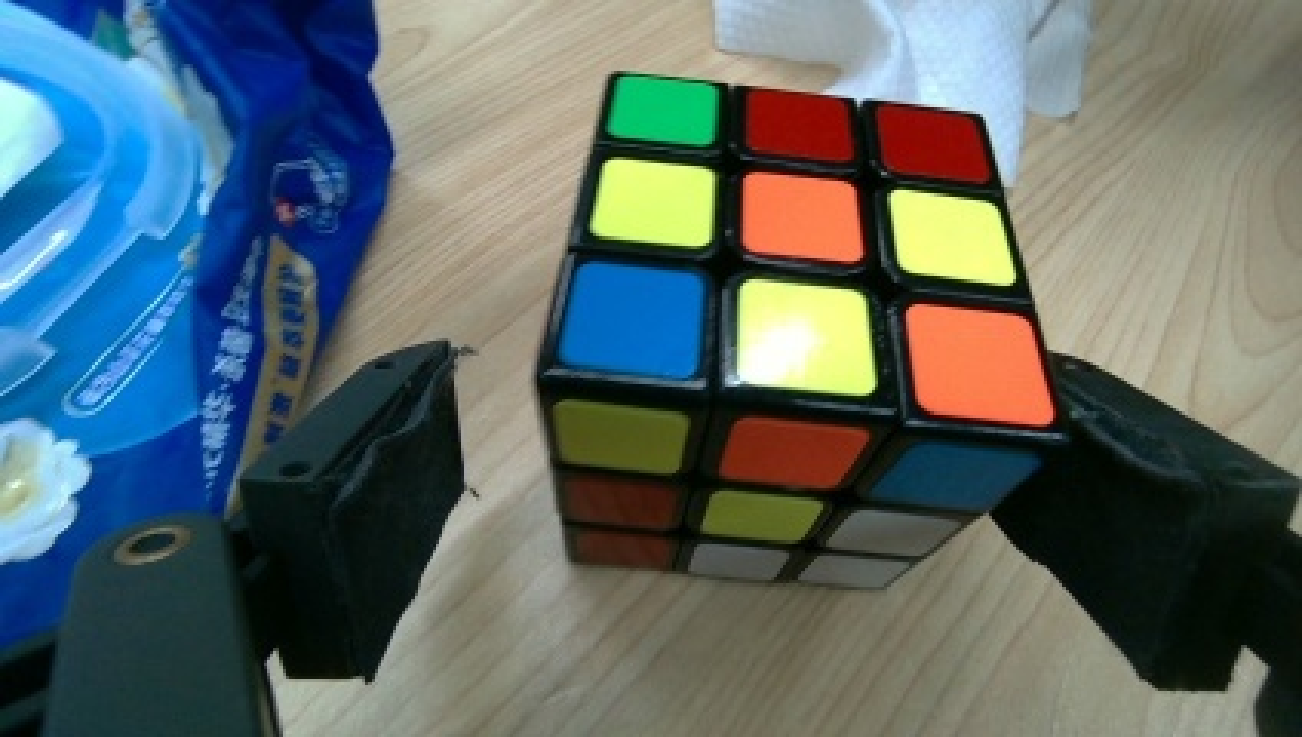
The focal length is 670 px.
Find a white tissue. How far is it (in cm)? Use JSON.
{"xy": [965, 53], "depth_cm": 18.6}
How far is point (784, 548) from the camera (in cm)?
9.4
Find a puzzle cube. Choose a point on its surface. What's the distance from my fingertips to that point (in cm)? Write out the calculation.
Where the fingertips would meet: at (706, 412), depth ~ 11.4 cm
Puzzle cube: at (796, 397), depth ~ 6.2 cm
Ahead = object depth - fingertip depth = 6.2 - 11.4 = -5.2 cm
Right of the fingertips ~ 0.4 cm
Down from the fingertips ~ -0.5 cm
Distance = sqrt(ahead**2 + right**2 + down**2) = sqrt((-5.2)**2 + 0.4**2 + (-0.5)**2) = 5.2 cm
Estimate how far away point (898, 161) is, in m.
0.079
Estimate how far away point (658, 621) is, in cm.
11.0
